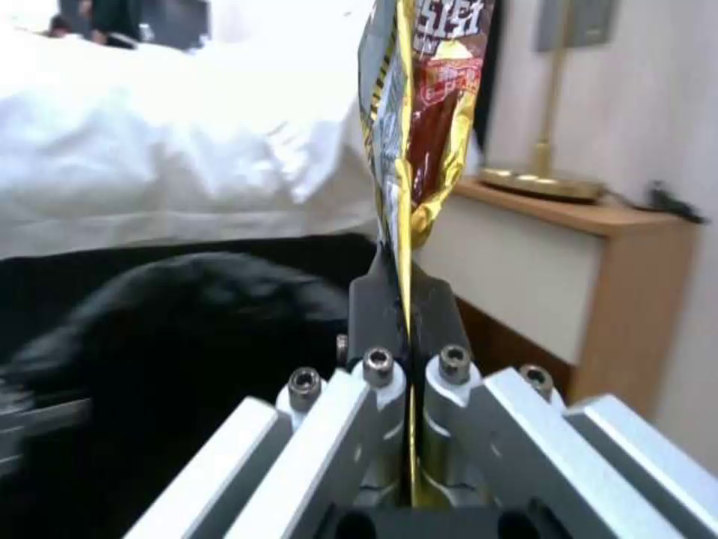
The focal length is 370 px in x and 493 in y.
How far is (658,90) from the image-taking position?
2.338 feet

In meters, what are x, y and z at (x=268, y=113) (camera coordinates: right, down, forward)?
(-0.163, -0.209, 0.645)

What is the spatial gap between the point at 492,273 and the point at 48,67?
28.05 inches

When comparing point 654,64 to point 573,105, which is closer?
point 654,64

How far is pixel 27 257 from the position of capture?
523mm

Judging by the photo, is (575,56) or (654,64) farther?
(575,56)

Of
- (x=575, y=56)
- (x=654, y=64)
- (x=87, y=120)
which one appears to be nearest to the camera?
(x=87, y=120)

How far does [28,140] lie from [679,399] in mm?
1120

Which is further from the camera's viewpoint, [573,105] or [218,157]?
[573,105]

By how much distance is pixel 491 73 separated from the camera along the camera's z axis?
100.1 centimetres

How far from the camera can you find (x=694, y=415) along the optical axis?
681 mm

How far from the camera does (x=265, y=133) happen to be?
2.109 ft

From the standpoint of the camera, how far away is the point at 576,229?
519 millimetres

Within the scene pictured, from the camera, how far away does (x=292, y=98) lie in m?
0.64

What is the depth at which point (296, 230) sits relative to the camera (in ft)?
2.30

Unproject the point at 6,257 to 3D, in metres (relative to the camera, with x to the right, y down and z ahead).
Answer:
(-0.486, -0.014, 0.498)

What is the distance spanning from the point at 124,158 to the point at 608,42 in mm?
953

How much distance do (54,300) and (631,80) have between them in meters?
1.11

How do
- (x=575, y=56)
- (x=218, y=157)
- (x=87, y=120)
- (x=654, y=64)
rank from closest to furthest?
(x=87, y=120), (x=218, y=157), (x=654, y=64), (x=575, y=56)

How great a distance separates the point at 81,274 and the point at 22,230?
99mm

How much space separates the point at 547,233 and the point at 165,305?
53.0 centimetres

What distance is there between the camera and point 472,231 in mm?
683

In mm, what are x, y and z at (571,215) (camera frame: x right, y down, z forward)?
(306, -60, 527)
